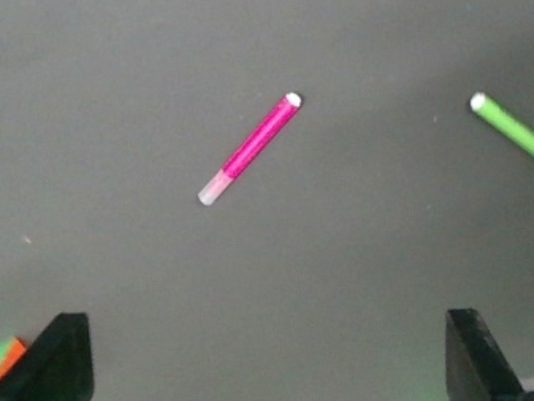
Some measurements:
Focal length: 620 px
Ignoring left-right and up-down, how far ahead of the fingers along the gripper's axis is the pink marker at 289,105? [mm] 381
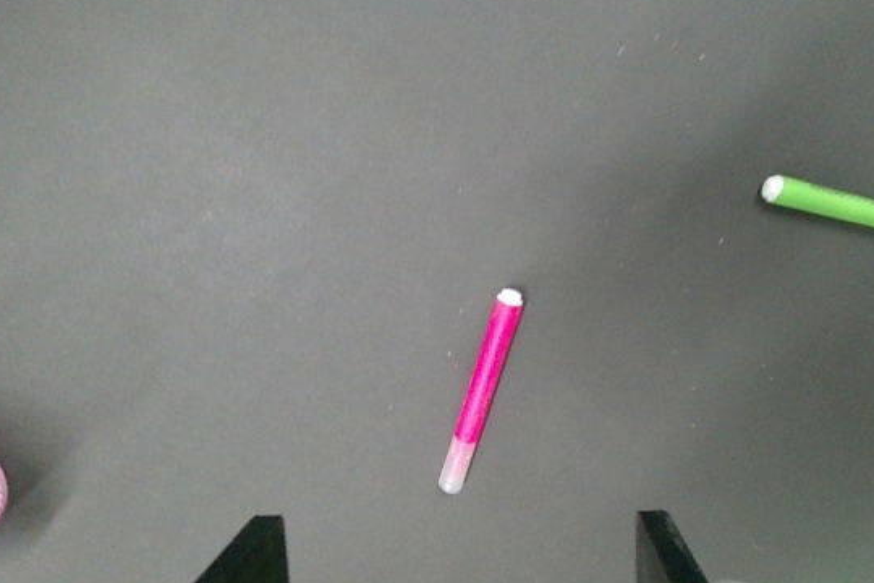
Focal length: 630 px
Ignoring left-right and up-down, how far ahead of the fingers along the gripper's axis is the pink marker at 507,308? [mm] 201
